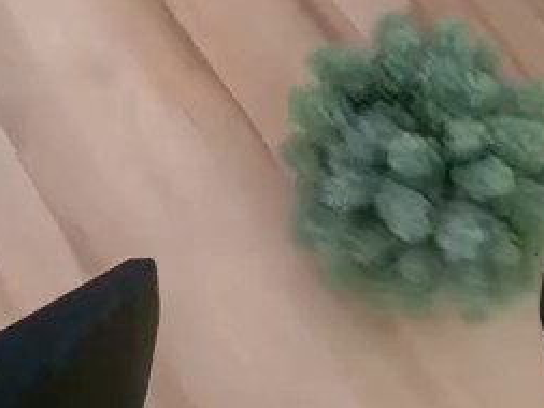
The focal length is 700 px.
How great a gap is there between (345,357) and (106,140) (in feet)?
0.67

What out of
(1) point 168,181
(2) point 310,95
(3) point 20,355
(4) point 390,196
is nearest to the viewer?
(3) point 20,355

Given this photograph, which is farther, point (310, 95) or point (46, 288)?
point (46, 288)

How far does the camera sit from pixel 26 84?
0.47m

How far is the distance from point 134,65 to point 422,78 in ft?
0.75

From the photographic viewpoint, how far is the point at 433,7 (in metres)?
0.46

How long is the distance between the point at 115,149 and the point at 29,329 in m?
0.39

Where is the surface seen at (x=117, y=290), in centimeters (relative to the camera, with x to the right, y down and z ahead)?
(-2.0, 1.1, 9.3)

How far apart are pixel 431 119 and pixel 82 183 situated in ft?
0.80

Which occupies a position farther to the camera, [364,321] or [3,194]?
[3,194]

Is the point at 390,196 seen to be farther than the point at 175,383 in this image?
No

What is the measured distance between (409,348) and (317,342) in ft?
0.18

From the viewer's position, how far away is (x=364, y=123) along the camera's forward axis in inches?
12.33

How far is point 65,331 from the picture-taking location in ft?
0.26

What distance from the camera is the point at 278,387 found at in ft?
1.37

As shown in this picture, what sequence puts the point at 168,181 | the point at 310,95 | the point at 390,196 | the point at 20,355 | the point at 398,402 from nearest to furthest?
the point at 20,355, the point at 390,196, the point at 310,95, the point at 398,402, the point at 168,181

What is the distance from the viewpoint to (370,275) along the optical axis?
1.109 ft

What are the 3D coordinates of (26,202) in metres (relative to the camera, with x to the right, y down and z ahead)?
(-0.158, -0.001, 0.457)

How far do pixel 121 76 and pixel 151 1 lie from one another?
0.06m

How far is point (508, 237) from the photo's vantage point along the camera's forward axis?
31.1 centimetres

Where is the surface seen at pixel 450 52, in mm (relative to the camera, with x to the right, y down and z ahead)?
(82, -70, 318)

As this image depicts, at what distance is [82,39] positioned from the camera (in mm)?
479

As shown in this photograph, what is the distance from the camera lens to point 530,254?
32.2cm
